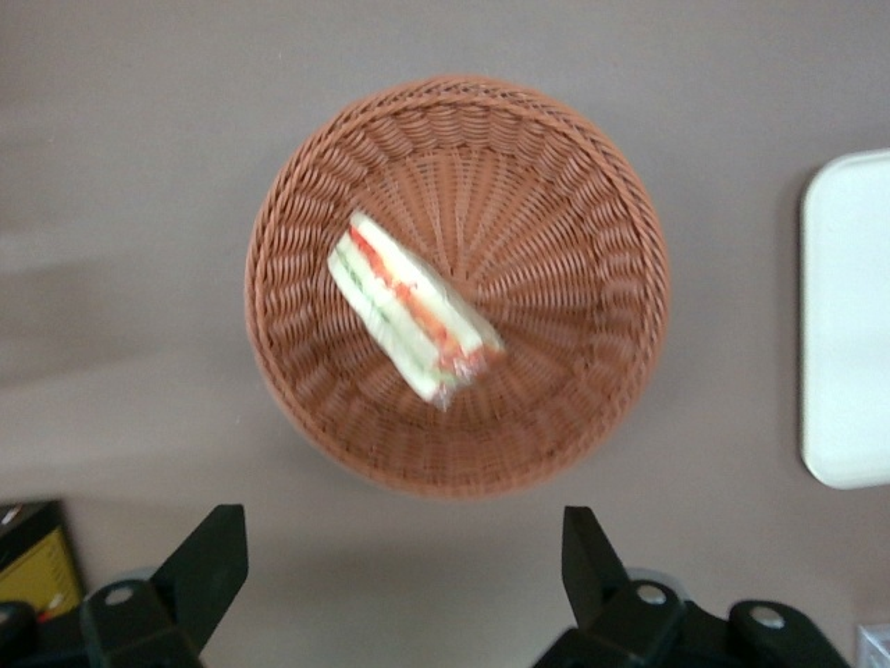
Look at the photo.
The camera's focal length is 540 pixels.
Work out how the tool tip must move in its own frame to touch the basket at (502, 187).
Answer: It's 53 millimeters to the right, 124 millimeters up and 254 millimeters forward.
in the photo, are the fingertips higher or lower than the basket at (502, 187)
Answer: The fingertips are lower in the photo.
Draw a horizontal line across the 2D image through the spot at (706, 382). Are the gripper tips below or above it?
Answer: The gripper tips appear below the spot at (706, 382) in the 2D image.
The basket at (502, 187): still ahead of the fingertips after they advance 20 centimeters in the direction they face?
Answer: Yes
